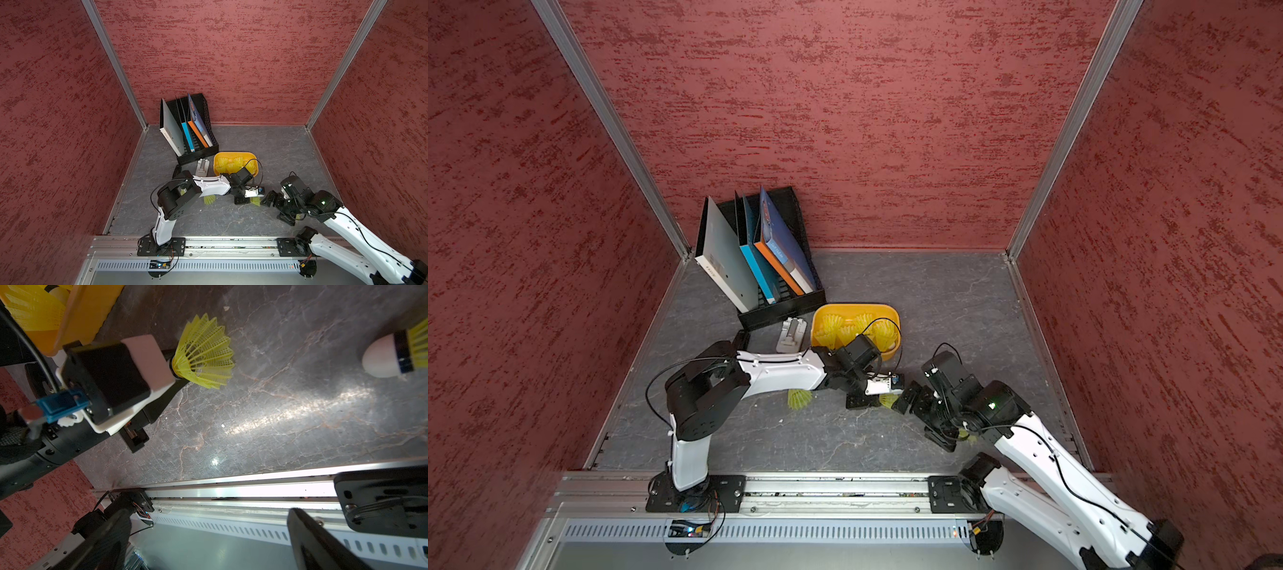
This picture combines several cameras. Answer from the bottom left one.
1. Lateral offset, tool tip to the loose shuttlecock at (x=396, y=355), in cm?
Something like 11.9 cm to the right.
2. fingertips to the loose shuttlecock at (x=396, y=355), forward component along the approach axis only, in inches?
Looks like 2.0 in.
